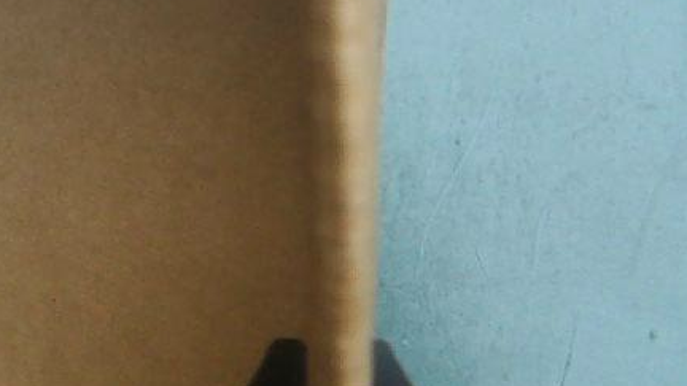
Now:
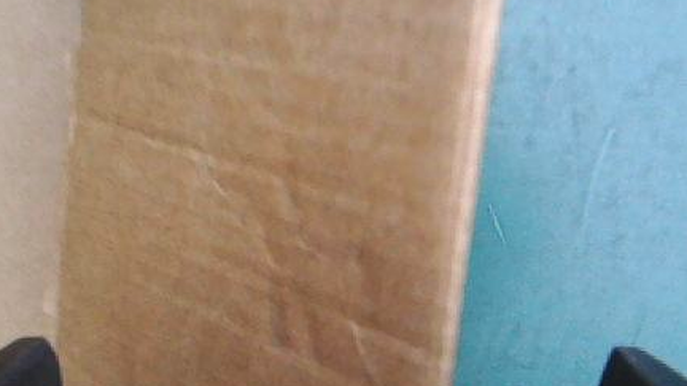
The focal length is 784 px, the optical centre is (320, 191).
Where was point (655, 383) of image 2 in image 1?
on the gripper
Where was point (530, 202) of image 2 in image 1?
[503, 251]
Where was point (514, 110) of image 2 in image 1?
[490, 196]
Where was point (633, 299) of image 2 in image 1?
[570, 312]
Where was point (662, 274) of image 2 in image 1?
[586, 295]
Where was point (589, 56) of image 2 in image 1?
[530, 166]
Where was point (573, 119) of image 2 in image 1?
[524, 202]
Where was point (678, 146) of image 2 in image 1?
[586, 218]
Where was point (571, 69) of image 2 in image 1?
[521, 173]
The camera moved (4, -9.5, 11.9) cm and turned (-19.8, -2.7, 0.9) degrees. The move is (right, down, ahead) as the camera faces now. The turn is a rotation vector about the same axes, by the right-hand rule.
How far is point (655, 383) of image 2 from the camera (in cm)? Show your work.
In image 1: it moves with the camera, so can't triangulate
Estimated depth ≈ 10.5 cm
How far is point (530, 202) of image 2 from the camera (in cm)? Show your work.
In image 1: (503, 251)
Lens distortion: small
With the camera's turn undone = (503, 251) rotated by (19.8, 2.7, -0.9) degrees = (549, -30)
Disparity in y = -30 - 202 = -232 px
Pixels from centre = -30 - 191 = -221 px
Depth = (focal length · move down - pixels from centre · move ahead) / disparity = (784 · (-9.5) - (-221) · 11.9) / (-232) = (-7448 - (-2629.9)) / (-232) = -4818.1 / (-232) = 20.8 cm
